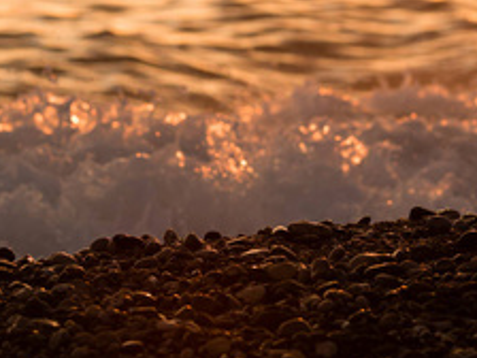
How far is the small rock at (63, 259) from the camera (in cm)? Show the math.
Endpoints: (47, 258), (75, 258)
True size ≈ 16.8 cm
Apparent size = 75 - 47 = 28 px
Focal length ≈ 1030 px
Distance from the camera = focal length × true size / apparent size = 1030 × 16.8 / 28 = 618.0 cm
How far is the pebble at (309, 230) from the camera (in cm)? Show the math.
Endpoints: (287, 231), (331, 231)
True size ≈ 27.6 cm
Apparent size = 331 - 287 = 44 px
Distance from the camera = focal length × true size / apparent size = 1030 × 27.6 / 44 = 646.1 cm
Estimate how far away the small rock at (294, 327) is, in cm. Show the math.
Endpoints: (277, 331), (310, 324)
True size ≈ 16.6 cm
Apparent size = √((310 - 277)² + (331 - 324)²) = 34 px
Distance from the camera = focal length × true size / apparent size = 1030 × 16.6 / 34 = 502.9 cm
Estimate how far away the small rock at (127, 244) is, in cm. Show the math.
Endpoints: (110, 243), (143, 246)
True size ≈ 20.4 cm
Apparent size = √((143 - 110)² + (246 - 243)²) = 33 px
Distance from the camera = focal length × true size / apparent size = 1030 × 20.4 / 33 = 636.7 cm
